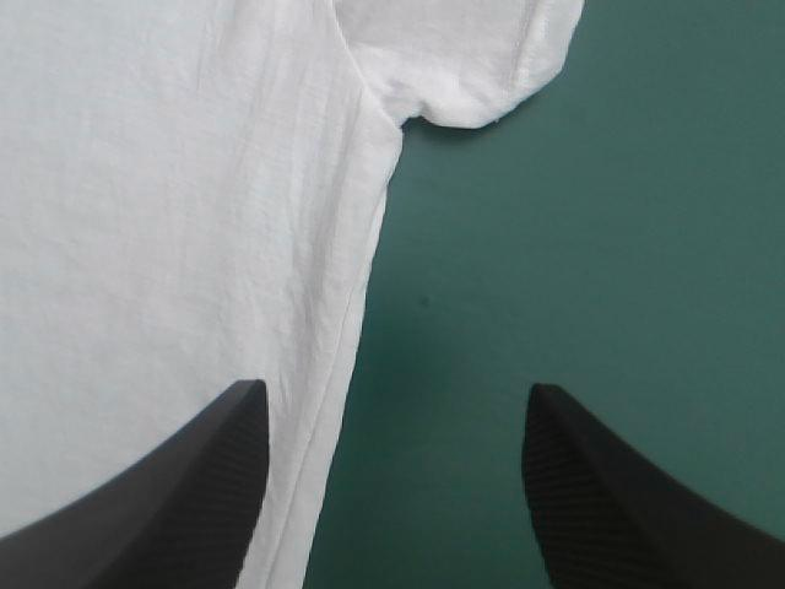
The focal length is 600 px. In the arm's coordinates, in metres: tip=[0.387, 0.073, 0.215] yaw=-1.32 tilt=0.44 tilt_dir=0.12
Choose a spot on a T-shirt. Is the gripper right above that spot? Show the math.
T-shirt: pixel (200, 150)
Where the gripper would land: (374, 367)
Error right in the picture ≈ -0.072 m
Error up in the picture ≈ 0.087 m
Picture right, in the arm's axes = (cos(yaw), sin(yaw)) = (cos(-1.32), sin(-1.32)) = (0.248, -0.969)
Picture up, in the arm's axes = (-sin(yaw), cos(yaw)) = (0.969, 0.248)
Move = error right × picture right + error up × picture up = -0.072 × (0.248, -0.969) + 0.087 × (0.969, 0.248) = (0.066, 0.091) m
New position = tip + move = (0.387, 0.073) + (0.066, 0.091) = (0.453, 0.164) m
Length of the move = √(0.066² + 0.091²) = 0.112 m
Lined up (within 0.02 m)? 0.112 ≥ 0.02, so no
